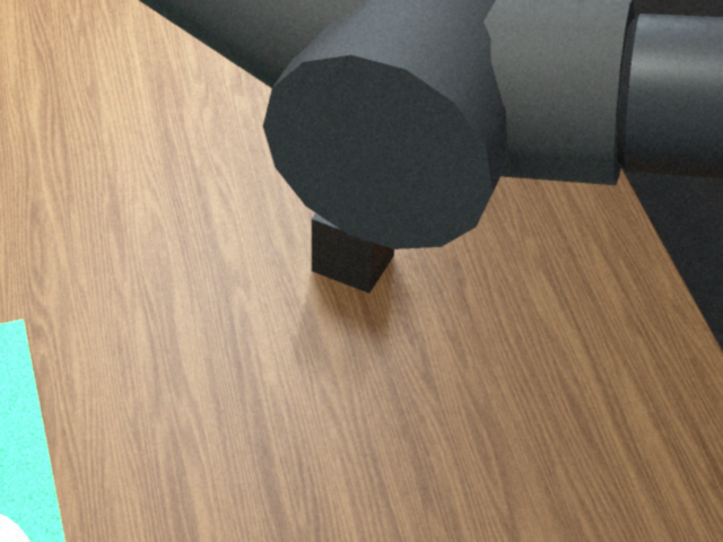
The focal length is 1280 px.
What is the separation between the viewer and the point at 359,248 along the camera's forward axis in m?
0.772

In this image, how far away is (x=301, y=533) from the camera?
681 mm

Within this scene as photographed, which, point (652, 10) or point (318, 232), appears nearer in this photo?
point (318, 232)

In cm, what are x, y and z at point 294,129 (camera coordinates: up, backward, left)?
(4.7, -42.4, 2.2)

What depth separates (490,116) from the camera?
403 millimetres

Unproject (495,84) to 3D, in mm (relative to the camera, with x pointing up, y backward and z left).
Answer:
(60, -408, -43)

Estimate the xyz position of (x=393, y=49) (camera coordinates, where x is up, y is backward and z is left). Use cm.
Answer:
(6.8, -39.4, -1.0)

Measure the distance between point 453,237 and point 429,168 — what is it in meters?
0.030

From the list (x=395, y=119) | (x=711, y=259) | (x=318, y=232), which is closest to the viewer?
(x=395, y=119)

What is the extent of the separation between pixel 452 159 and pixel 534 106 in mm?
31

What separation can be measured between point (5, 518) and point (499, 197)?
395 mm

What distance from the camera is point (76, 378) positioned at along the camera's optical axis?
2.447 ft

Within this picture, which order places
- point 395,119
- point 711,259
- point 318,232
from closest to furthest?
point 395,119, point 318,232, point 711,259

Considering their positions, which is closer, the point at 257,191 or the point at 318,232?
the point at 318,232

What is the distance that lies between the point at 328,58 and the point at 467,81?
0.143ft

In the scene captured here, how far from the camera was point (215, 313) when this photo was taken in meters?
0.783

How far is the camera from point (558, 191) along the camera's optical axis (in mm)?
865

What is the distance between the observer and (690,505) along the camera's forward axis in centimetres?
70.0

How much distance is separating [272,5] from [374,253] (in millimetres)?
368

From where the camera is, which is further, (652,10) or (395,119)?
(652,10)

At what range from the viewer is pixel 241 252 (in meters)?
0.818

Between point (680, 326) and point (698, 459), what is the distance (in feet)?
0.320

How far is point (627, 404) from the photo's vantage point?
2.444 feet
